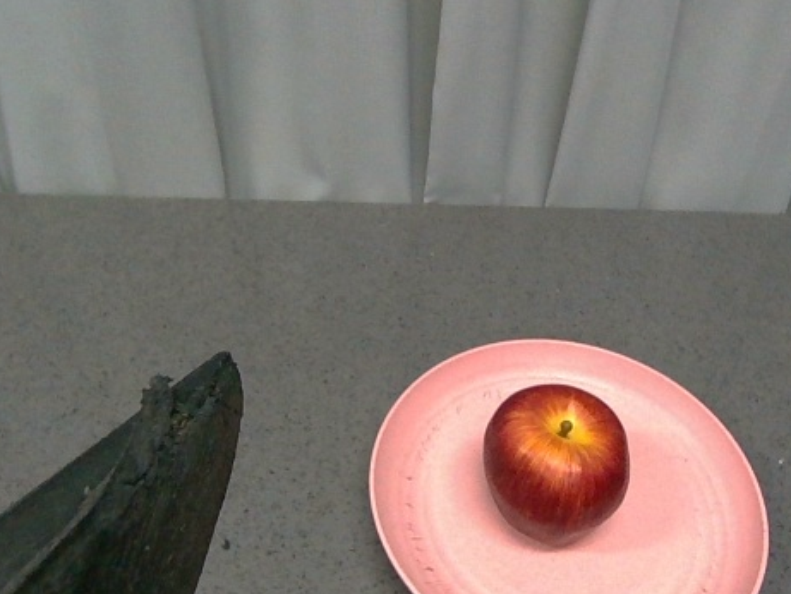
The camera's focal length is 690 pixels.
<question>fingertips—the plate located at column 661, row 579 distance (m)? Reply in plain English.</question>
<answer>My estimate: 0.323 m.</answer>
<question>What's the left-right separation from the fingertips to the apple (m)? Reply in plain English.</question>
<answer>It comes to 0.041 m to the right.</answer>
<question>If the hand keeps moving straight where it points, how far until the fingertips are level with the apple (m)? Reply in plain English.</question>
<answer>About 0.174 m along the axis.</answer>
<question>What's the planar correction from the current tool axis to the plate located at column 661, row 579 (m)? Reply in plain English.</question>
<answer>Move 0.100 m to the right and 0.268 m down.</answer>
